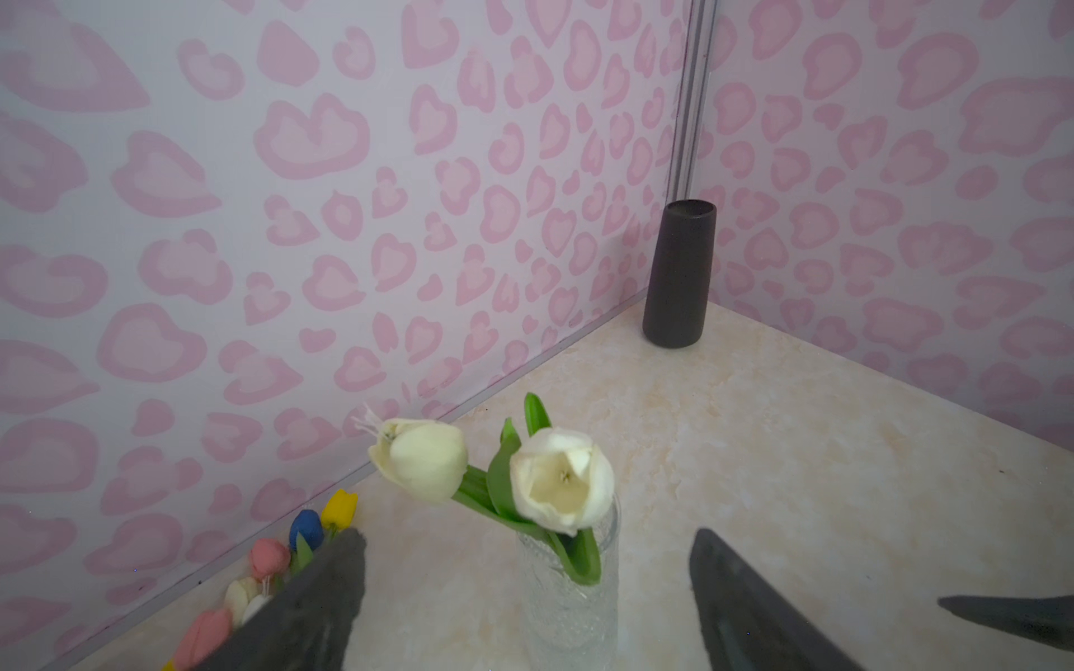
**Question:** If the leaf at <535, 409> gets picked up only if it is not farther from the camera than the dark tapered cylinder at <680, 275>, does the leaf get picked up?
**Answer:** yes

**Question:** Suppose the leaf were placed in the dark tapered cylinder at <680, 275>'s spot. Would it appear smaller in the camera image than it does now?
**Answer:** yes

